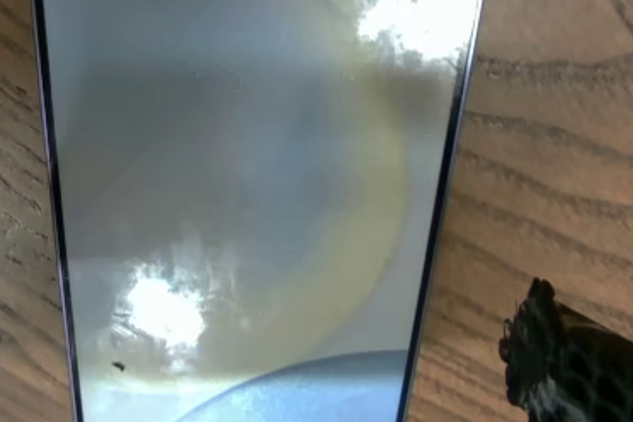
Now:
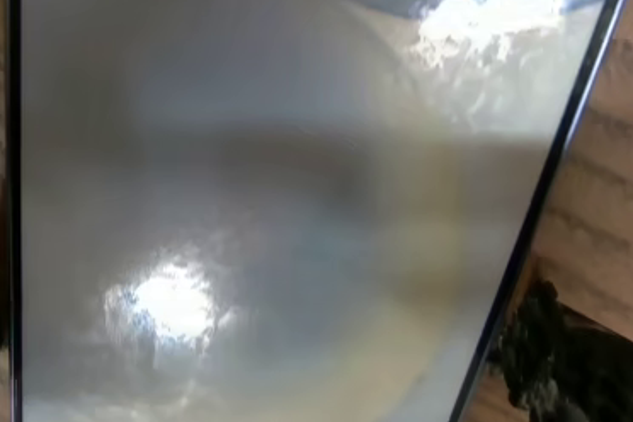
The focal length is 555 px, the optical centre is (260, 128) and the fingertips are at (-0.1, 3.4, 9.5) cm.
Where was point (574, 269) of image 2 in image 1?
[447, 227]
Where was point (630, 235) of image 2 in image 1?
[487, 198]
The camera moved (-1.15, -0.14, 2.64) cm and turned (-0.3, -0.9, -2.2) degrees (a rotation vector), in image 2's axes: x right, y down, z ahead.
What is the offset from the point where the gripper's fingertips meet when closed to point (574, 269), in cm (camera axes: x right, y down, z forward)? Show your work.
In image 1: (447, 227)
Lens distortion: small
Without the rotation = (447, 227) rotated by (0.3, 0.9, 2.2) degrees = (453, 232)
Shift in x = 453 - 574 = -121 px
Pixels from centre = 453 - 260 = 193 px
Depth = (focal length * move right - pixels from centre * move ahead) / shift = (555 * (-1.15) - 193 * 2.64) / (-121) = (-638.25 - 509.52) / (-121) = -1147.77 / (-121) = 9.5 cm
Right of the camera = (x - centre x) * depth / focal length = (574 - 260) * 9.5 / 555 = 5.4 cm
Down from the camera = (y - centre y) * depth / focal length = (269 - 128) * 9.5 / 555 = 2.4 cm
Offset = (right, down, depth) - fingertips = (5.4, 2.4, 9.5) - (-0.1, 3.4, 9.5) = (5.5, -1.0, 0.0) cm
Is that point where the fingertips would close? no
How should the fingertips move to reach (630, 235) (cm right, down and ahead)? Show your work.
In image 1: (487, 198)
Lens distortion: small
Without the rotation = (487, 198) rotated by (0.3, 0.9, 2.2) degrees = (494, 204)
Shift in x = 494 - 630 = -136 px
Pixels from centre = 494 - 260 = 234 px
Depth = (focal length * move right - pixels from centre * move ahead) / shift = (555 * (-1.15) - 234 * 2.64) / (-136) = (-638.25 - 617.76) / (-136) = -1256.01 / (-136) = 9.2 cm
Right of the camera = (x - centre x) * depth / focal length = (630 - 260) * 9.2 / 555 = 6.1 cm
Down from the camera = (y - centre y) * depth / focal length = (235 - 128) * 9.2 / 555 = 1.8 cm
Offset = (right, down, depth) - fingertips = (6.1, 1.8, 9.2) - (-0.1, 3.4, 9.5) = (6.2, -1.6, -0.3) cm
Is that point where the fingertips would close? no
